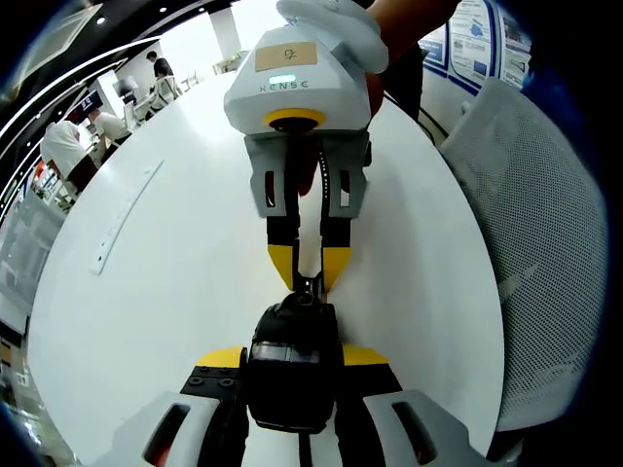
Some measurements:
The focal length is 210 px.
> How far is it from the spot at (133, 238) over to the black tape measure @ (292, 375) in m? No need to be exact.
0.32m.
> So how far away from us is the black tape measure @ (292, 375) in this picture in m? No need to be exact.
0.08m.
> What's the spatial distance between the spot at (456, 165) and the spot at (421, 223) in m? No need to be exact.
0.19m.
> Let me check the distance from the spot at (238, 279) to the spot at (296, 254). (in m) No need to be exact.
0.07m.
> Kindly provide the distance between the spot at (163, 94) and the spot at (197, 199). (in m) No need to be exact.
3.58m.
